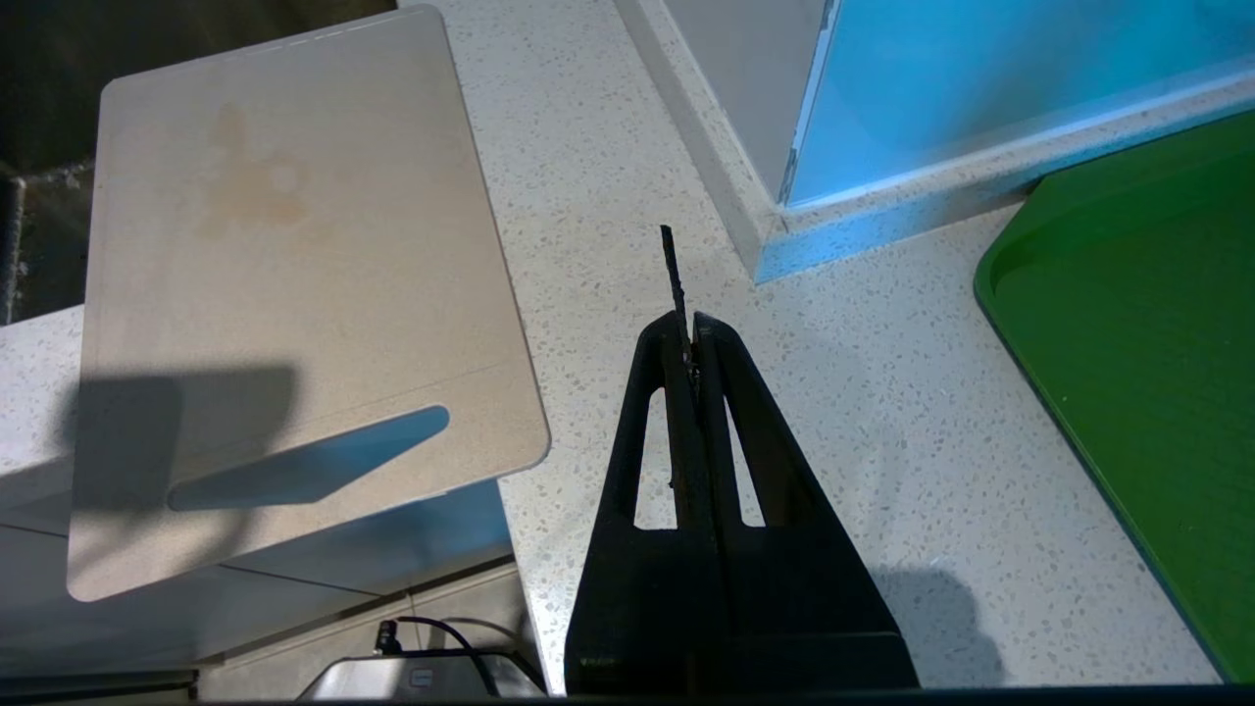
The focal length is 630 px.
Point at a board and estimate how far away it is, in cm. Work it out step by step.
Pixel: (284, 275)
Opposite edges: (82, 346), (498, 238)
Size in pixels = √((498 − 82)² + (346 − 238)²) = 430 px
Physical size ≈ 25.0 cm
Depth = focal length × physical size / size in pixels = 630 × 25.0 / 430 = 36.6 cm
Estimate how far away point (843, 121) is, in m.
0.301
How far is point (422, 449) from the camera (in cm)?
33.5
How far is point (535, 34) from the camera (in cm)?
48.9
